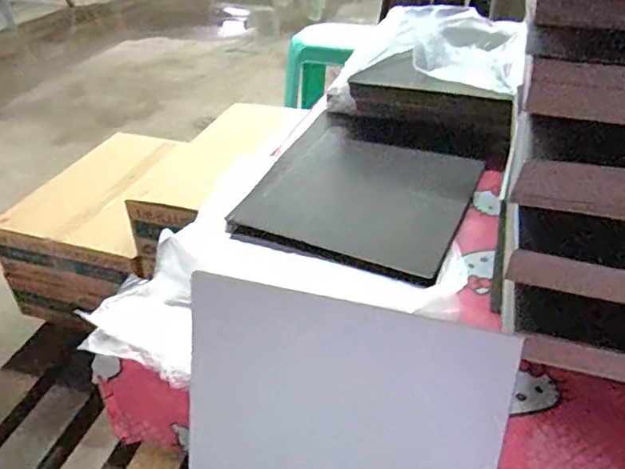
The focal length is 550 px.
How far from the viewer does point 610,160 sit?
374 millimetres

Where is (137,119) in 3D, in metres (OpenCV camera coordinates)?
(-0.870, -0.570, 2.710)

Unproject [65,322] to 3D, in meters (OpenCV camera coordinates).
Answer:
(-0.616, 0.218, 1.360)

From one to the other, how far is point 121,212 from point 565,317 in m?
1.130

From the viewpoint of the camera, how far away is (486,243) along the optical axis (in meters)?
0.651

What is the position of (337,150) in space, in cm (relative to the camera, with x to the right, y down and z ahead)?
(3.7, -12.7, 82.5)

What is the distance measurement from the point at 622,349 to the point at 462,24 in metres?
0.694

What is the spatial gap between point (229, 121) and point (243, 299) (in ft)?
3.516

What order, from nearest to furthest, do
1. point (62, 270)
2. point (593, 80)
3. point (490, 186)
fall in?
point (593, 80) < point (490, 186) < point (62, 270)

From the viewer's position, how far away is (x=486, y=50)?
3.058ft

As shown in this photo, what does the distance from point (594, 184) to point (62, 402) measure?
3.794 feet

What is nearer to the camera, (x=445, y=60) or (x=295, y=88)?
(x=445, y=60)

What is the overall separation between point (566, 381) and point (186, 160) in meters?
1.153

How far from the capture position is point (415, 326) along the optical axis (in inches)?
15.65

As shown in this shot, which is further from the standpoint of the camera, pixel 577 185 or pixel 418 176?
pixel 418 176

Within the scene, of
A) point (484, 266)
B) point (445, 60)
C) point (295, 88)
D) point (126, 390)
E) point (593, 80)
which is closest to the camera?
point (593, 80)

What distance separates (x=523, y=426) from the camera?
438 mm

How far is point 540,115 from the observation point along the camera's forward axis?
0.370 meters

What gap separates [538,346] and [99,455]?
3.127 ft

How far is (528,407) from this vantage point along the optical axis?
455 millimetres

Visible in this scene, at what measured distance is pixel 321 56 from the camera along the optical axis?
1728 mm

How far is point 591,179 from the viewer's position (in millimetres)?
386

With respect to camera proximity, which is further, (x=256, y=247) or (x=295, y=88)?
(x=295, y=88)
